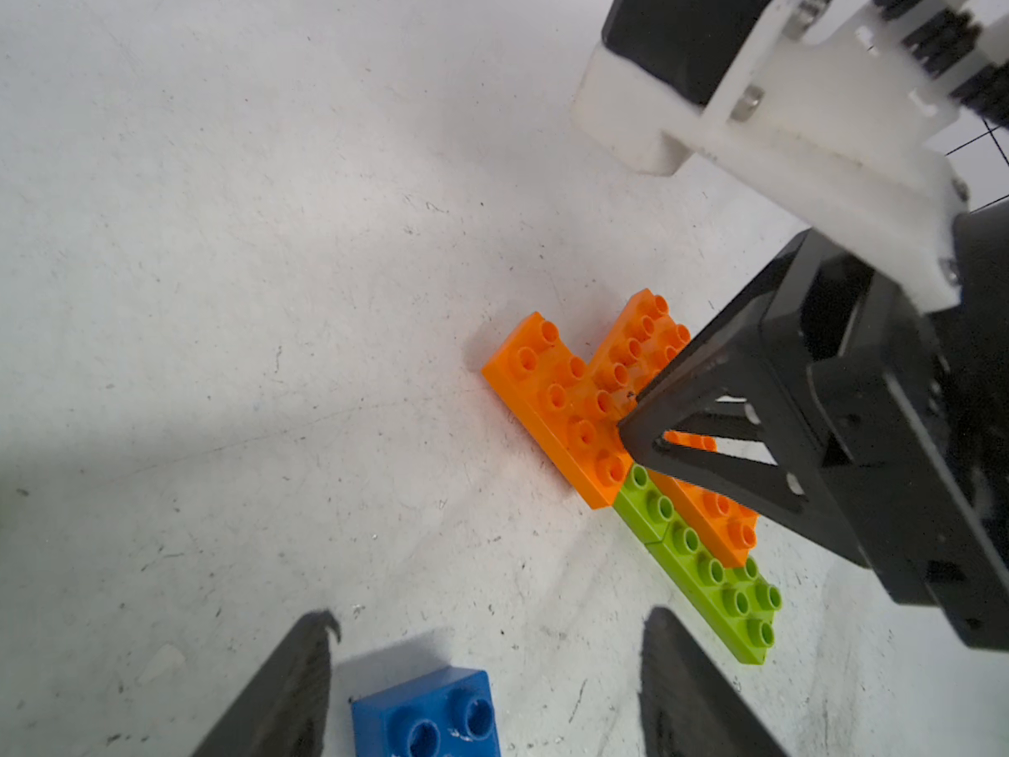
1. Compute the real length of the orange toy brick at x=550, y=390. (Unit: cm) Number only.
6.1
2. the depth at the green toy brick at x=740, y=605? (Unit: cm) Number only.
21.5
